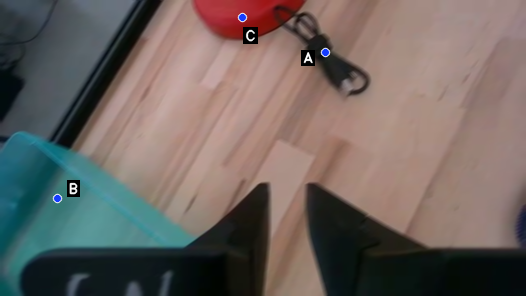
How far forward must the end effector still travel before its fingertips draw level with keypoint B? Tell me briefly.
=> Around 194 mm forward.
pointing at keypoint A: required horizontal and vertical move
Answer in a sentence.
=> Move the gripper 48 mm to the right and 56 mm up.
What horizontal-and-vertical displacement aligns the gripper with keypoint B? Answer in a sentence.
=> I'd say 272 mm to the left and 114 mm down.
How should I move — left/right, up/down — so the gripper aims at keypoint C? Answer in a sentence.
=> It needs 35 mm to the left and 92 mm up.
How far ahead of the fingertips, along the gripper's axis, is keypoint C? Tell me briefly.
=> Roughly 220 mm.
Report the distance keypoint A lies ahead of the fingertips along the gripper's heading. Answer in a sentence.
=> It's 180 mm.
